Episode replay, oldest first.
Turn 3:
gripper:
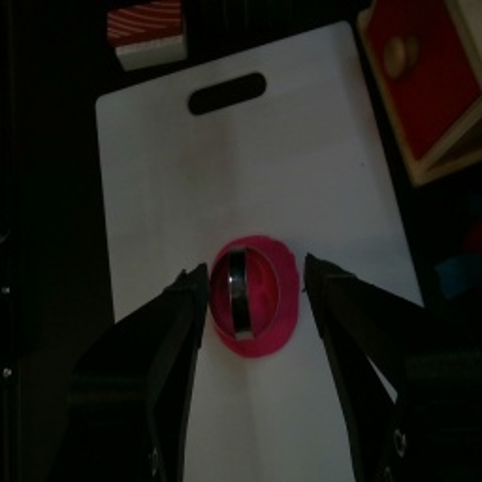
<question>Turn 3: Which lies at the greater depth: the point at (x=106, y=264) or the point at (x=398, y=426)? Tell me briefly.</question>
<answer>That's the point at (x=106, y=264).</answer>
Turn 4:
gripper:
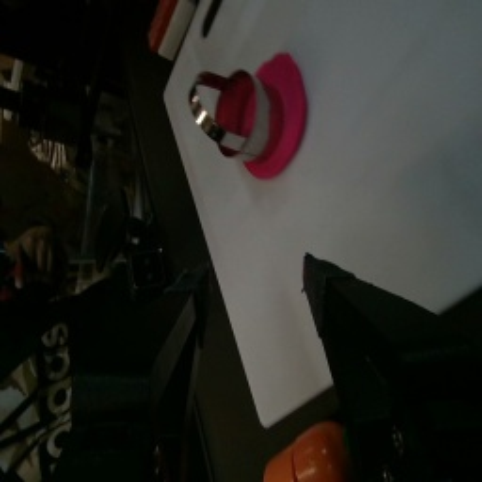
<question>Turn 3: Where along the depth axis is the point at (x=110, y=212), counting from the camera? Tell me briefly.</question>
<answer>Looks like 28.3 cm.</answer>
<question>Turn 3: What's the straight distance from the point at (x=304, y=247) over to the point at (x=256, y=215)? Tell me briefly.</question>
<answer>Roughly 4.8 cm in a straight line.</answer>
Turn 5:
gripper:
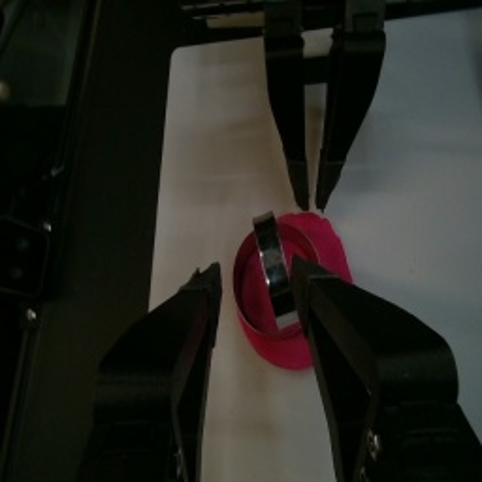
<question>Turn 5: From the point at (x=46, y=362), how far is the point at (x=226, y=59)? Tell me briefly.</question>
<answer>I get 25.1 cm.</answer>
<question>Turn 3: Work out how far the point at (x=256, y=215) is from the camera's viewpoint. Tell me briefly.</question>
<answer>27.5 cm, roughly.</answer>
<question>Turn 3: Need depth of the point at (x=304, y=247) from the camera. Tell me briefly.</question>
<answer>The point at (x=304, y=247) sits about 26.9 cm away.</answer>
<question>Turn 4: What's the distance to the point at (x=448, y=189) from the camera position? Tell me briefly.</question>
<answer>The camera is 17.5 cm from the point at (x=448, y=189).</answer>
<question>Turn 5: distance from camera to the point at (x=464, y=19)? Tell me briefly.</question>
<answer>Somewhere near 25.3 cm.</answer>
